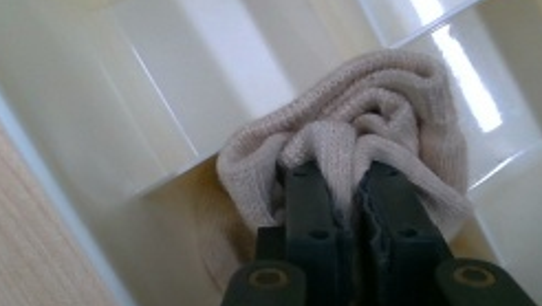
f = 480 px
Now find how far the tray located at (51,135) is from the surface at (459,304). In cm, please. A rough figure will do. 7 centimeters
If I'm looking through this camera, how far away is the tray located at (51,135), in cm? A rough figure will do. 9 centimeters
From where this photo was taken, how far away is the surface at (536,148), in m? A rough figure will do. 0.15 meters
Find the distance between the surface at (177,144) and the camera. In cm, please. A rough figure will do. 16 centimeters
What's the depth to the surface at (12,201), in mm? 159 millimeters
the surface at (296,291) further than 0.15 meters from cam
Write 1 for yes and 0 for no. 0
